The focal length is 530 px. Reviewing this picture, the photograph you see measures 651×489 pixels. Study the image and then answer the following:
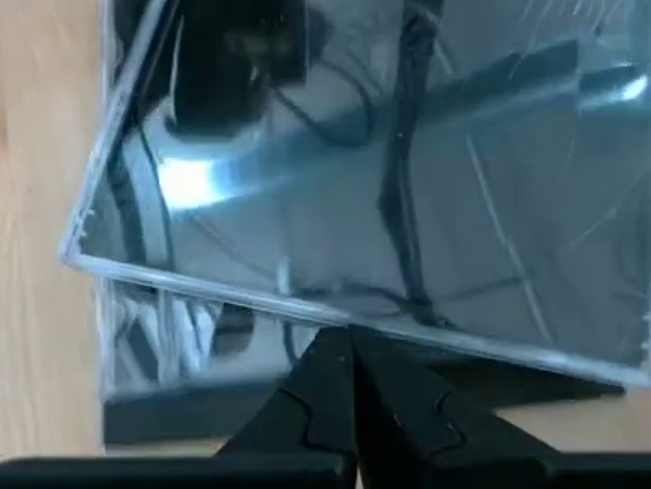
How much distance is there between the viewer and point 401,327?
12.1cm

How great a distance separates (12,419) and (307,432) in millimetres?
109

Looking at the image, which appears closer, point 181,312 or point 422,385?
point 422,385

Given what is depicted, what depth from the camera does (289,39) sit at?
0.462ft

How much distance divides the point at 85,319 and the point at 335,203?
7.5cm

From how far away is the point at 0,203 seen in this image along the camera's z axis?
0.152 metres

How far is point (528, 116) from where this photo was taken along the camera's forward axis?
13.0 centimetres

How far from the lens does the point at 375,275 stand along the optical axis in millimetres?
124

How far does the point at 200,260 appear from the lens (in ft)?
0.416

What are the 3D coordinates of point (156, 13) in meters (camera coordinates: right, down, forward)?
(-0.047, -0.064, 0.144)

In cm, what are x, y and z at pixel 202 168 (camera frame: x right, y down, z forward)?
(-3.2, -2.0, 13.3)

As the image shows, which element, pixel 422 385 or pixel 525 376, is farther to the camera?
pixel 525 376

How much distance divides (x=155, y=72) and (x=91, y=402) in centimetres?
8.9

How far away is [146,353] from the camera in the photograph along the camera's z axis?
0.124 meters

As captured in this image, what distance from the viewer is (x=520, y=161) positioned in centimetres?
12.8

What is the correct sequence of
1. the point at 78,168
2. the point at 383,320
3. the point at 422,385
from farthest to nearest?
1. the point at 78,168
2. the point at 383,320
3. the point at 422,385

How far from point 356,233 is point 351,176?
15 mm

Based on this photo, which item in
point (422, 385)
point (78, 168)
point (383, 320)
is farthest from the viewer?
point (78, 168)

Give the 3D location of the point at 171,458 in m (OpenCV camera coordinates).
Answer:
(-0.011, 0.015, 0.036)

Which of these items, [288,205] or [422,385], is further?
[288,205]

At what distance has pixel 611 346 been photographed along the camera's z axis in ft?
0.376

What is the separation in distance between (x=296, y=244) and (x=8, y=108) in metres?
0.109
